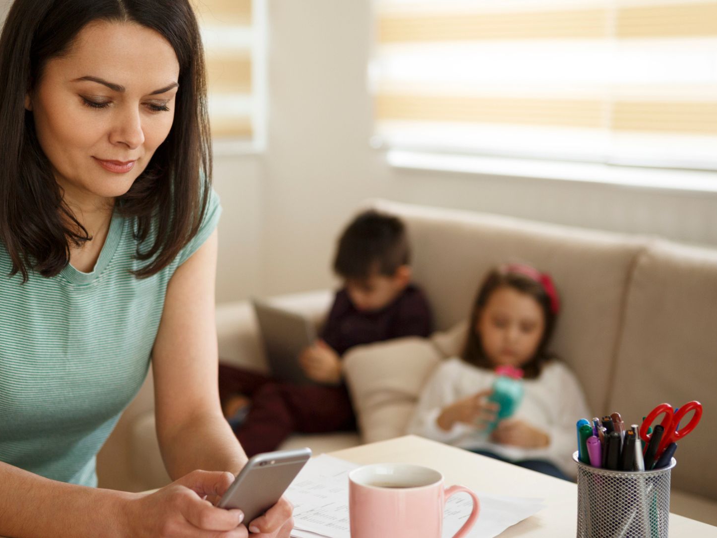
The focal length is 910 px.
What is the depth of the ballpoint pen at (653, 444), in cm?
88.4
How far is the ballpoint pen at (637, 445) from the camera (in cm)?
87.2
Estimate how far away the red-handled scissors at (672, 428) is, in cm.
89.8
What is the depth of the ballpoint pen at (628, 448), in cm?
87.2
